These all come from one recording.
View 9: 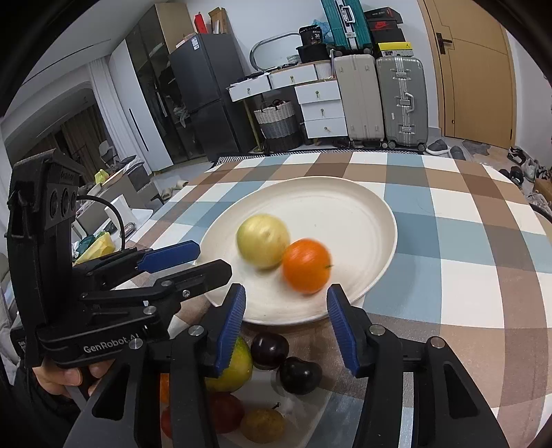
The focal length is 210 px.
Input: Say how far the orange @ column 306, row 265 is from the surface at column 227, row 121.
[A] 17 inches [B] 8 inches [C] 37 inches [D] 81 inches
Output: [D] 81 inches
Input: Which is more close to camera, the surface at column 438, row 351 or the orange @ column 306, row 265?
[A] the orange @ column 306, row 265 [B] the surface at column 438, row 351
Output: [B] the surface at column 438, row 351
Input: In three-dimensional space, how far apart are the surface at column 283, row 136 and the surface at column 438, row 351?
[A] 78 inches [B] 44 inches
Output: [A] 78 inches
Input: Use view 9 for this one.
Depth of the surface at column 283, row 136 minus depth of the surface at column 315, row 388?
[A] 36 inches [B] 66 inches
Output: [B] 66 inches
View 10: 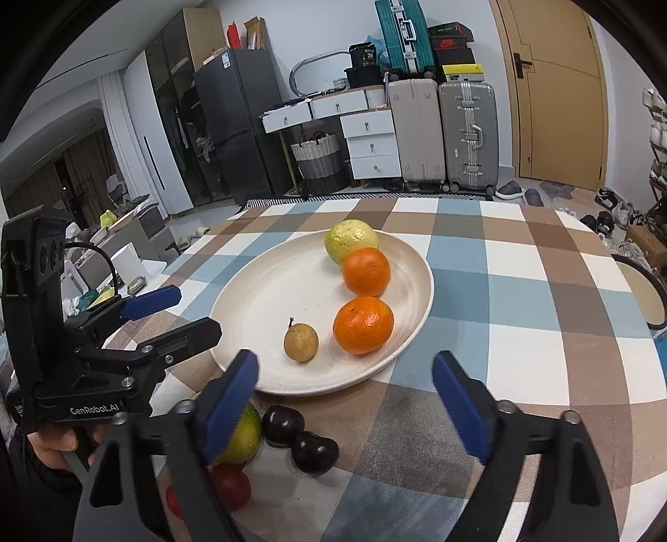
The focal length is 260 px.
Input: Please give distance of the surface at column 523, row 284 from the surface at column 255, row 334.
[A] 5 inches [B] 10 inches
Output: [B] 10 inches
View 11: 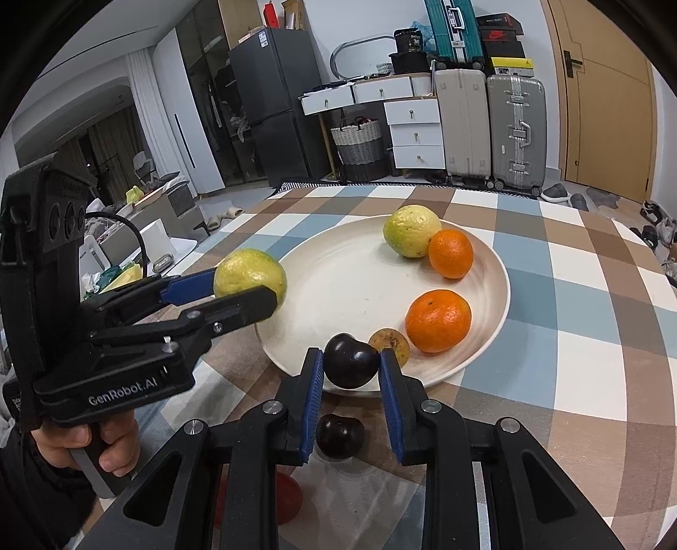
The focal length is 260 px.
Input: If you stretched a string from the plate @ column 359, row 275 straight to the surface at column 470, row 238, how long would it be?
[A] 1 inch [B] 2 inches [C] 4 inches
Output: [C] 4 inches
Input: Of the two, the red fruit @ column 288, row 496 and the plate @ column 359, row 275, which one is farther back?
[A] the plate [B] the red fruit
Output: [A] the plate
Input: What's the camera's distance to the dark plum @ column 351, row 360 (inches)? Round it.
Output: 4 inches
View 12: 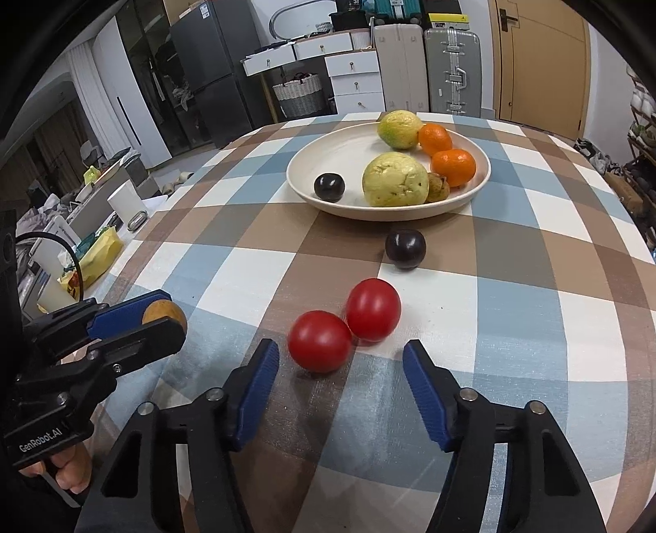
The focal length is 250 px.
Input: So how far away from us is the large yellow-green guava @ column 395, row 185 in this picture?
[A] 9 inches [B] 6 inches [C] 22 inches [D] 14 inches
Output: [B] 6 inches
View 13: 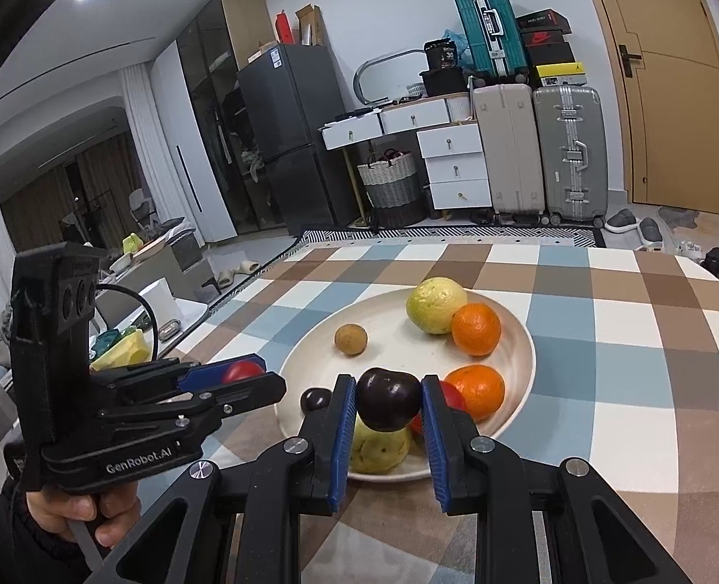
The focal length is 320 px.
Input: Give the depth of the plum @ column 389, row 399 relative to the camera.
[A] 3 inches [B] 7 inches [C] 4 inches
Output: [C] 4 inches
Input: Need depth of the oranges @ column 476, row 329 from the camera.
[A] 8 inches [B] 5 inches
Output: [A] 8 inches
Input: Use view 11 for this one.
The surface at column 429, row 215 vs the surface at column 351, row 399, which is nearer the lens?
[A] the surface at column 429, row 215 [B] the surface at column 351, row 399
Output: [B] the surface at column 351, row 399
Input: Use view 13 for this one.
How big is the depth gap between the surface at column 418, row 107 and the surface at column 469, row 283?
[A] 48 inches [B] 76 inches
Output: [A] 48 inches
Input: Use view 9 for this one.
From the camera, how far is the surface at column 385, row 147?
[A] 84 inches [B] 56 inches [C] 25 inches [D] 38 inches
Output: [B] 56 inches
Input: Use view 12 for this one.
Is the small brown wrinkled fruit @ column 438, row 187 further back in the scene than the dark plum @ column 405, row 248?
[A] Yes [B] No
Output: [A] Yes
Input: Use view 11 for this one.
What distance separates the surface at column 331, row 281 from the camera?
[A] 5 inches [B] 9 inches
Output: [B] 9 inches
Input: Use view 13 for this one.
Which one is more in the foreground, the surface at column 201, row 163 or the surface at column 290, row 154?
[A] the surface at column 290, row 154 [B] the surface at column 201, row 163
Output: [A] the surface at column 290, row 154
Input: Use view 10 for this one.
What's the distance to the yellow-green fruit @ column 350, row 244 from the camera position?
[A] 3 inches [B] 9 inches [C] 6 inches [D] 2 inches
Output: [B] 9 inches
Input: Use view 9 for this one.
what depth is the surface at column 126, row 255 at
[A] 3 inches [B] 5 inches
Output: [B] 5 inches
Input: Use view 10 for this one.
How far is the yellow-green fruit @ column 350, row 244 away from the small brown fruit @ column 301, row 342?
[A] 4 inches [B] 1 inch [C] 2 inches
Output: [A] 4 inches
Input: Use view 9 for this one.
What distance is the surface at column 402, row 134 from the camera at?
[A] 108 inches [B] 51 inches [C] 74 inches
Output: [B] 51 inches
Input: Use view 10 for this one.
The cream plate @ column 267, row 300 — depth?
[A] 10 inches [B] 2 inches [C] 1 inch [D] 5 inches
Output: [A] 10 inches
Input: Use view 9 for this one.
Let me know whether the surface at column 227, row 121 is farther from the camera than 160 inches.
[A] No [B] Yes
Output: [A] No
